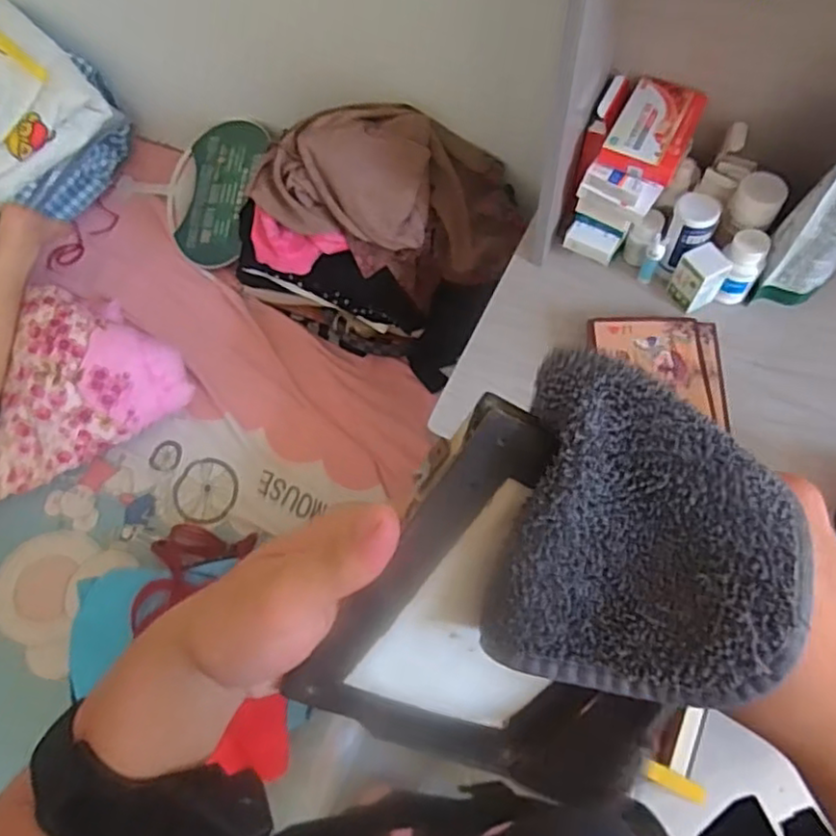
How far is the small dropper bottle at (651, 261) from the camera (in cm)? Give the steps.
Opposite edges: (661, 237), (640, 281)
Actual size ≈ 5.9 cm
Size in the image = √((661 − 640)² + (281 − 237)²) = 49 px
Focal length ≈ 660 px
Depth = focal length × actual size / size in the image = 660 × 5.9 / 49 = 79.5 cm
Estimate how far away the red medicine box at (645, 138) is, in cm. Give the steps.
Opposite edges: (679, 85), (642, 179)
Actual size ≈ 11.1 cm
Size in the image = √((679 − 642)² + (179 − 85)²) = 101 px
Depth = focal length × actual size / size in the image = 660 × 11.1 / 101 = 72.5 cm
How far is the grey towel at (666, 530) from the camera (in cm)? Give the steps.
Opposite edges: (641, 368), (571, 684)
Actual size ≈ 10.6 cm
Size in the image = √((641 − 571)² + (684 − 368)²) = 324 px
Depth = focal length × actual size / size in the image = 660 × 10.6 / 324 = 21.6 cm
